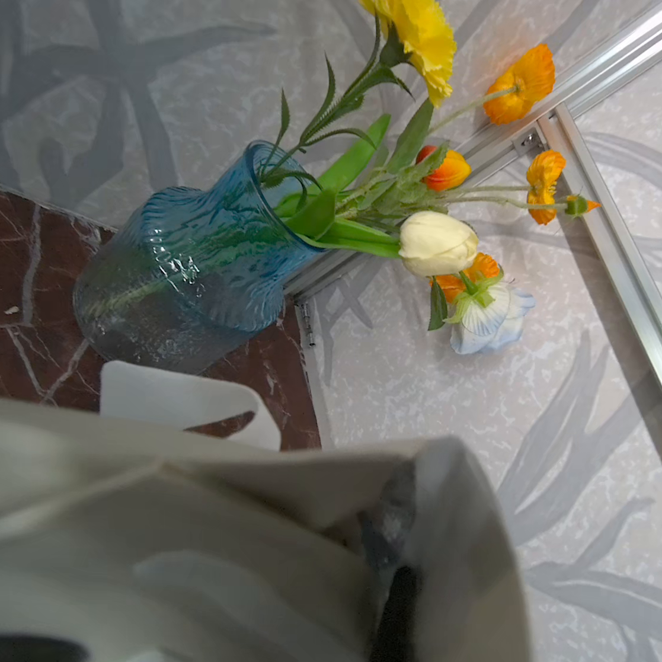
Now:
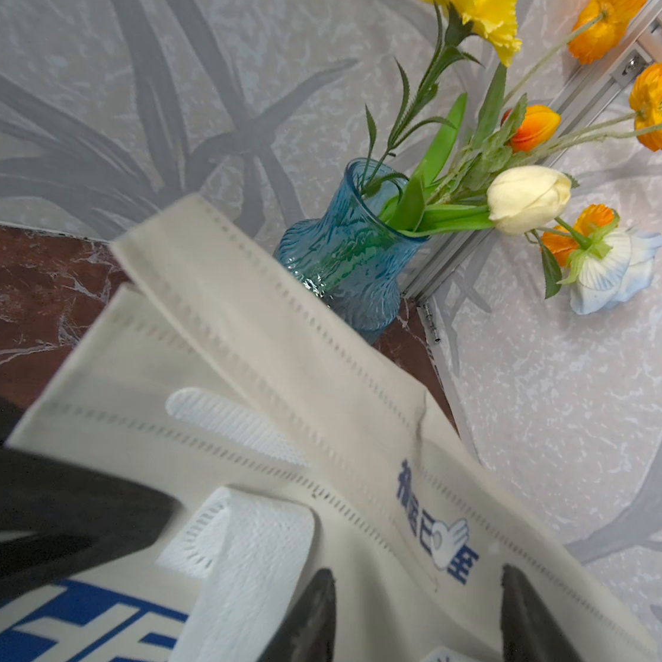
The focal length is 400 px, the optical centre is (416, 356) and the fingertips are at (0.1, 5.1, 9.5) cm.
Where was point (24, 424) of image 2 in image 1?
out of view
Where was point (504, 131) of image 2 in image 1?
[422, 167]
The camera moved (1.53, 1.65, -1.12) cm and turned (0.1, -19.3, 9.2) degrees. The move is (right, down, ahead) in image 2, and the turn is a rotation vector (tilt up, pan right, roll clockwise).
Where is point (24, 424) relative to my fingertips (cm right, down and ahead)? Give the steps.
Same point in image 1: out of view, so can't triangulate
Depth ≈ 7.9 cm
Right of the camera ≈ -7.8 cm
Down from the camera ≈ 1.2 cm
Offset = (right, down, depth) − fingertips = (-7.8, 1.2, 7.9) − (0.1, 5.1, 9.5) = (-7.9, -3.9, -1.6) cm
If I closed now, would that point be between the fingertips? no
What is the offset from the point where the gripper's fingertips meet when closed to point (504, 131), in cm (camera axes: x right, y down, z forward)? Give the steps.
Same point in image 1: (422, 167)
Lens distortion: small, but non-square pixels can throw off triangulation
Depth ≈ 27.2 cm
Right of the camera ≈ 6.0 cm
Down from the camera ≈ -14.3 cm
Offset = (right, down, depth) − fingertips = (6.0, -14.3, 27.2) − (0.1, 5.1, 9.5) = (5.9, -19.4, 17.7) cm
If I closed now, would that point be between the fingertips? no
